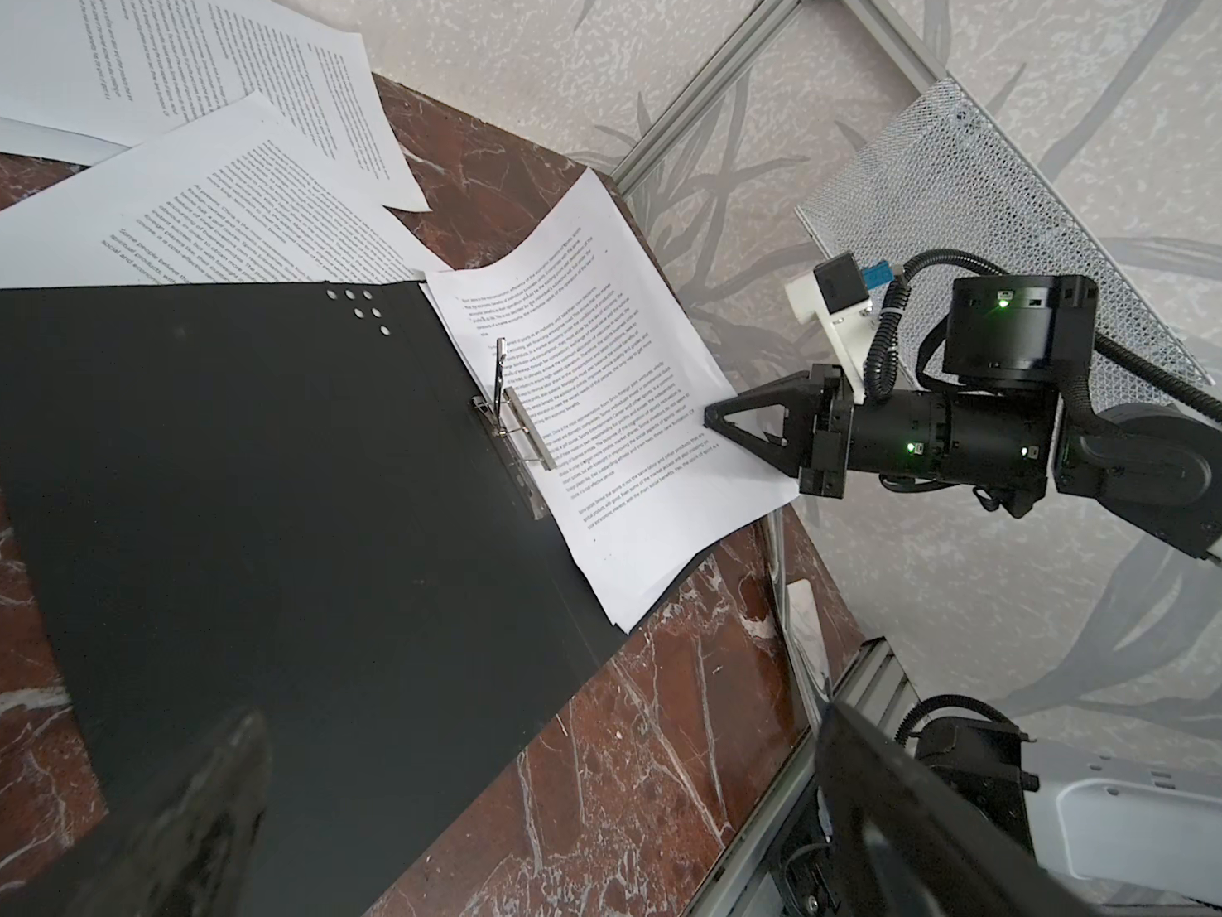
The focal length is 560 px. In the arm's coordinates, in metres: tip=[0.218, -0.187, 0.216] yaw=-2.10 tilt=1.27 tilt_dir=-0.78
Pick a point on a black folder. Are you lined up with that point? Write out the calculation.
Black folder: pixel (287, 549)
Going straight down, the gripper lands at: (207, 856)
Offset right in the picture ≈ -0.005 m, ignoring height (the point only appears right of the landing spot because of the viewpoint)
Offset up in the picture ≈ 0.119 m
Picture right, in the arm's axes = (cos(yaw), sin(yaw)) = (cos(-2.10), sin(-2.10)) = (-0.505, -0.863)
Picture up, in the arm's axes = (-sin(yaw), cos(yaw)) = (0.863, -0.505)
Move = offset right × picture right + offset up × picture up = -0.005 × (-0.505, -0.863) + 0.119 × (0.863, -0.505) = (0.105, -0.056) m
Goal = tip + move = (0.218, -0.187) + (0.105, -0.056) = (0.323, -0.243) m
Distance to move = √(0.105² + (-0.056)²) = 0.119 m
Lined up (within 0.02 m)? 0.119 ≥ 0.02, so no
